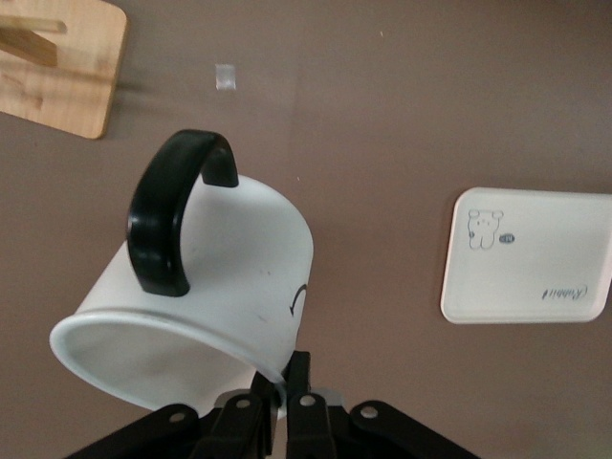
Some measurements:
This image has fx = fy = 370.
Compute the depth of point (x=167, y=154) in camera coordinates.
11.3 cm.

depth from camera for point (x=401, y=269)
57.1 cm.

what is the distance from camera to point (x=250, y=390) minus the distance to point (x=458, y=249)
-44.6 cm.

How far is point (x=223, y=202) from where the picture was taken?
15.8 cm.

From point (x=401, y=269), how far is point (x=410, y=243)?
4.3 cm.

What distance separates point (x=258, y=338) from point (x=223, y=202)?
6.1 cm.

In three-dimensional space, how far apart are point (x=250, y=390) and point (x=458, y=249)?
51.4 cm.

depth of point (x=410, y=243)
56.5 cm.

